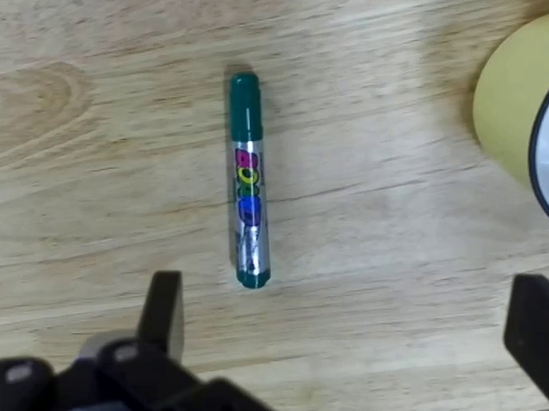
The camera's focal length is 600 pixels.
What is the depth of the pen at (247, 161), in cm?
32.9
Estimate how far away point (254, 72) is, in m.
0.315
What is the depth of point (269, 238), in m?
0.350
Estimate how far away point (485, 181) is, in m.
0.336
